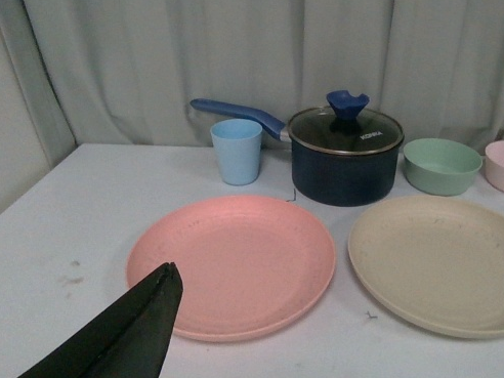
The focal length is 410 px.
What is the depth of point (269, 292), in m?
0.436
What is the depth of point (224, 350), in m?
0.379
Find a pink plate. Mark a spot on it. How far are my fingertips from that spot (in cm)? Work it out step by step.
Where the fingertips would meet: pixel (336, 267), depth ≈ 10.2 cm
Pink plate: pixel (232, 265), depth ≈ 47.1 cm
Ahead = object depth - fingertip depth = 47.1 - 10.2 = 36.9 cm
Right of the fingertips ≈ -8.8 cm
Down from the fingertips ≈ 7.6 cm
Distance = sqrt(ahead^2 + right^2 + down^2) = sqrt(36.9^2 + (-8.8)^2 + 7.6^2) = 38.7 cm
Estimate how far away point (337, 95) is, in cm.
58.2
